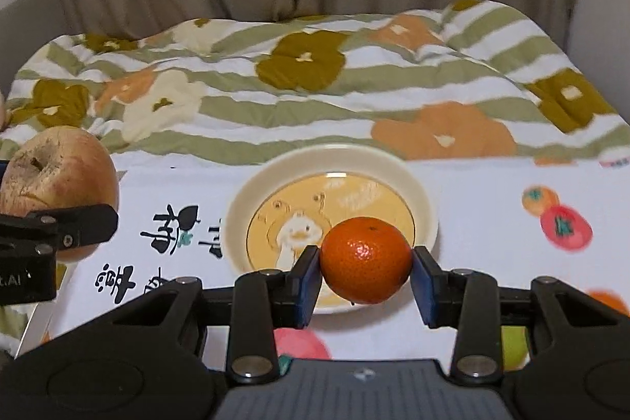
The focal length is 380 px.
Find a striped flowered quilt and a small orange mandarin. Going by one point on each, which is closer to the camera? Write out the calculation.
Striped flowered quilt: pixel (306, 90), depth ≈ 91.4 cm
Small orange mandarin: pixel (366, 260), depth ≈ 12.7 cm
Comparison: 12.7 < 91.4
Answer: small orange mandarin
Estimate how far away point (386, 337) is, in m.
0.281
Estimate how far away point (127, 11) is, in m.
1.264
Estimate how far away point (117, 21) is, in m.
1.274
